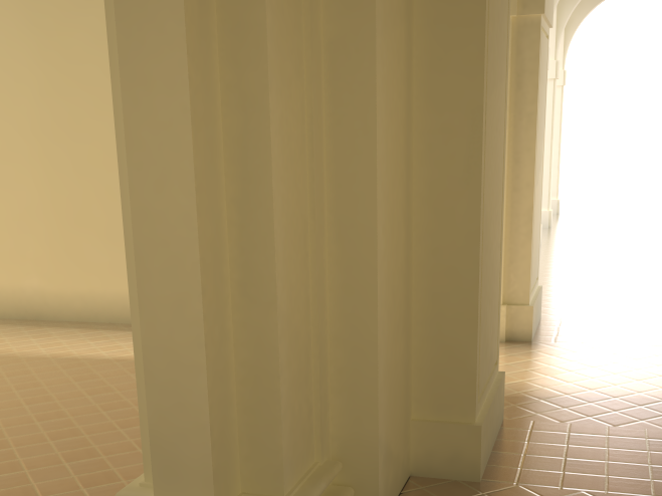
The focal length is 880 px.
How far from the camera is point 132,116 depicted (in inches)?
166

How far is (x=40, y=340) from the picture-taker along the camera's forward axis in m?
11.0

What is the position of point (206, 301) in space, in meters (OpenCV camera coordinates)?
(-0.61, 0.26, 4.29)

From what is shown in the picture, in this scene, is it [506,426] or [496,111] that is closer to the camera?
[496,111]

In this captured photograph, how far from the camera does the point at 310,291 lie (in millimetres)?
5043

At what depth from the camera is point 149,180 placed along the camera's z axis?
4246 mm

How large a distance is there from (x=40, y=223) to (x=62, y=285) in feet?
2.92

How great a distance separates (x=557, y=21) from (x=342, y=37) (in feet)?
60.7

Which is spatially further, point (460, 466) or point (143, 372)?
point (460, 466)

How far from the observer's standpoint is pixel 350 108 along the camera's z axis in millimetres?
5068

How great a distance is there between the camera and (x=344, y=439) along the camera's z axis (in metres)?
5.32

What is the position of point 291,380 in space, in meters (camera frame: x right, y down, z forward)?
(-0.21, 0.72, 4.74)

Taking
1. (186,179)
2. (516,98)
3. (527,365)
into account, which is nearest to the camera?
(186,179)

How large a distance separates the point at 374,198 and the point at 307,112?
0.60m

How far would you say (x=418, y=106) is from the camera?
596 cm

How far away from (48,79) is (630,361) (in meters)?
8.02

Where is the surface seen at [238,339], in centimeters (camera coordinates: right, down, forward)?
(-49, 48, 460)

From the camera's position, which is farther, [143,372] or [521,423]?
[521,423]

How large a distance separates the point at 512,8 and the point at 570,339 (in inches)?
147

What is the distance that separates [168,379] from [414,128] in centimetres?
255

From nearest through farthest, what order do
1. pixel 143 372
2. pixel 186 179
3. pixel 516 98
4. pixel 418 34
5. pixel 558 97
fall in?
pixel 186 179, pixel 143 372, pixel 418 34, pixel 516 98, pixel 558 97

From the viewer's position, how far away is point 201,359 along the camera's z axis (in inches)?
169

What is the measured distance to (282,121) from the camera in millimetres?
4572
